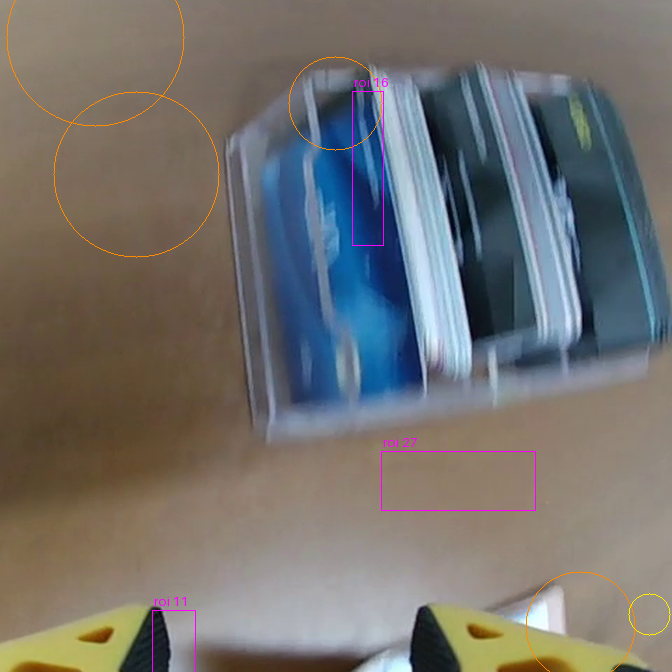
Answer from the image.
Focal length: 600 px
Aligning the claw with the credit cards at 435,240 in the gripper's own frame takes 34 mm right and 36 mm up.
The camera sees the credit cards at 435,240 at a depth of 152 mm.
